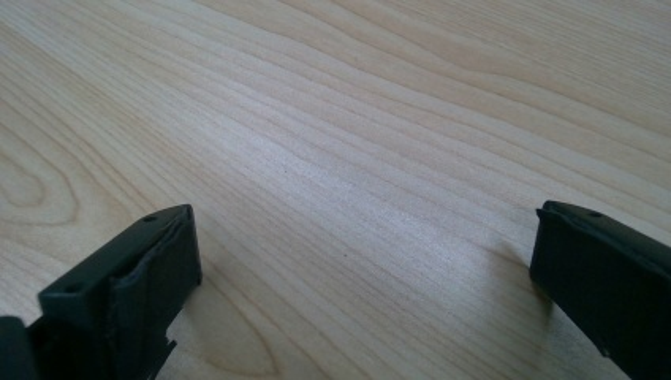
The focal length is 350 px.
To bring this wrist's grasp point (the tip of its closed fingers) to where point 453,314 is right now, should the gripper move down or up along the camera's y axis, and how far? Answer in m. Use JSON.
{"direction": "down", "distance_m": 0.036}

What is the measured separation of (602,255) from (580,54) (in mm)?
132

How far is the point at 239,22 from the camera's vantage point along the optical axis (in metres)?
0.173

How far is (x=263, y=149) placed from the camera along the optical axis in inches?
5.65

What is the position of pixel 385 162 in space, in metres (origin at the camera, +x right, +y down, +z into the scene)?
(0.020, -0.011, 0.140)

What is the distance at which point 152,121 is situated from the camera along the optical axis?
5.92 inches

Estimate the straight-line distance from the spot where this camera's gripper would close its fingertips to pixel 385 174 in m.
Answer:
0.031

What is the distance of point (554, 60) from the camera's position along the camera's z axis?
0.160m

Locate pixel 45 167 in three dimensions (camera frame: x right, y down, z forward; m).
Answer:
(-0.121, -0.009, 0.143)

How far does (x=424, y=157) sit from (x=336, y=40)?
0.075 m

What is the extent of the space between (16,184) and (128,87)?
0.196 feet

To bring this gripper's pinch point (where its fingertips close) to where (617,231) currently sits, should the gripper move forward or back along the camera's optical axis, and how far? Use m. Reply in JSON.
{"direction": "back", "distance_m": 0.041}

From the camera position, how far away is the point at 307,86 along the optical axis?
6.14 inches

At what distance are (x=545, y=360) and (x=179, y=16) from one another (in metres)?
0.217

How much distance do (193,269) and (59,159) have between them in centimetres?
10.3

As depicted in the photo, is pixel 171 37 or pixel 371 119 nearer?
pixel 371 119

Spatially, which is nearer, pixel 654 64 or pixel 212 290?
pixel 212 290

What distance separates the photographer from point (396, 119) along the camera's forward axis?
14.8cm

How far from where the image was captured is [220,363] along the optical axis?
113 mm

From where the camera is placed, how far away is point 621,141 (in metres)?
0.142

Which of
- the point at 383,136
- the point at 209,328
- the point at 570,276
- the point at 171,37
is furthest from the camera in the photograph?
the point at 171,37

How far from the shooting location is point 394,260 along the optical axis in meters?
0.125

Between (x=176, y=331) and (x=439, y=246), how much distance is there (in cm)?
9.6

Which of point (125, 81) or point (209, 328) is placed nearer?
point (209, 328)

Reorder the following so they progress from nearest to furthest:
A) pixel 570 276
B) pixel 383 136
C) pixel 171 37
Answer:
pixel 570 276, pixel 383 136, pixel 171 37

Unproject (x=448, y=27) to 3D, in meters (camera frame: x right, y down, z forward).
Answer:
(0.056, -0.080, 0.170)

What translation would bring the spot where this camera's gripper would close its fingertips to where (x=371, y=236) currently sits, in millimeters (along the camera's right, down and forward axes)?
(5, 11, 16)
